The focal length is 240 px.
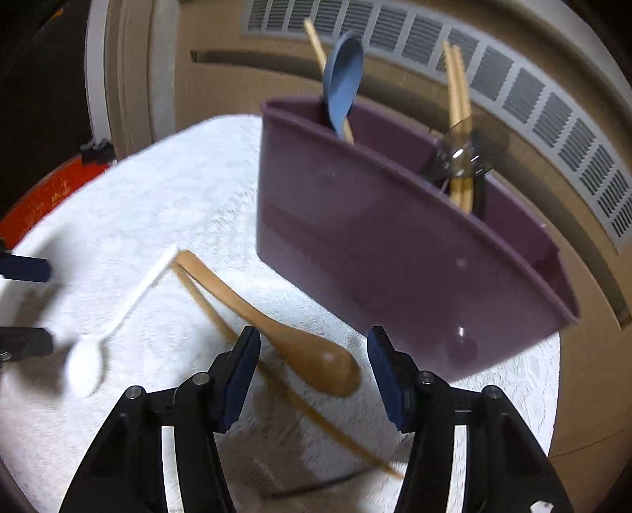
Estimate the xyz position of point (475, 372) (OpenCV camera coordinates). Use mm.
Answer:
(101, 66, 118)

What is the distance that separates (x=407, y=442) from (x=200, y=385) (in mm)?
137

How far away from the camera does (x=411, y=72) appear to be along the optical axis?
176mm

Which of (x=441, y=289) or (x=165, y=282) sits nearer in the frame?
(x=441, y=289)

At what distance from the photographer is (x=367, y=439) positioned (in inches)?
4.89

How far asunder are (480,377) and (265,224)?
8.48 inches

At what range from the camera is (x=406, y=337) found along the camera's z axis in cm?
13.5

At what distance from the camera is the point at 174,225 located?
0.195 metres

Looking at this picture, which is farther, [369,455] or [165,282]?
[165,282]

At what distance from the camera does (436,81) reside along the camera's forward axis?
0.553 ft

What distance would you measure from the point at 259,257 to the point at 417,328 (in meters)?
0.125

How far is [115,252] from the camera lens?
0.165 meters

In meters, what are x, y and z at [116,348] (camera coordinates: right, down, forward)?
(-0.140, 0.057, 0.123)

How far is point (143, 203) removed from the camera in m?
0.204

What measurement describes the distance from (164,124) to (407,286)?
581mm

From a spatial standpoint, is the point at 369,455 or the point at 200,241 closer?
the point at 369,455

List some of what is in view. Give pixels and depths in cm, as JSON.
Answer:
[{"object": "purple caddy", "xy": [395, 252], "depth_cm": 10.4}, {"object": "blue spoon", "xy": [343, 79], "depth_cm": 11.3}, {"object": "wooden spoon", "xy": [300, 339], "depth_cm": 15.2}, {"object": "single chopstick", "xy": [209, 311], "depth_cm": 15.6}, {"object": "metal utensil", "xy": [458, 157], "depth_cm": 11.4}]

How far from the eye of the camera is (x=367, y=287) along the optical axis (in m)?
0.129
